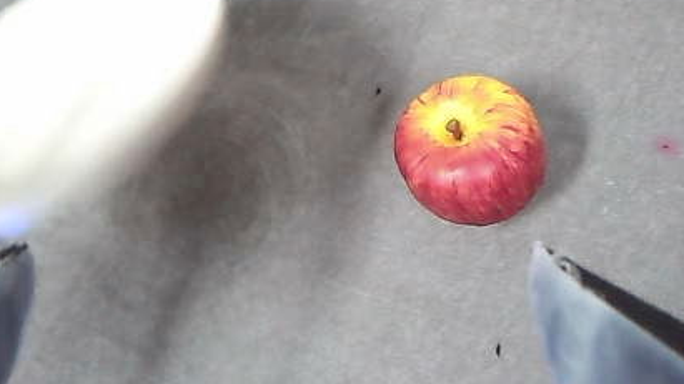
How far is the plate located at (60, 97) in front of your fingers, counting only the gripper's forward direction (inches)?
About 11.0 in, forward only.
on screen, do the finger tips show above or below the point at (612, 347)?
In the 2D image, the finger tips are above the point at (612, 347).
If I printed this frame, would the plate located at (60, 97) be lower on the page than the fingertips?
No.
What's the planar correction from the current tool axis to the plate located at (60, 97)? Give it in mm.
The gripper should go 131 mm left and 67 mm down.
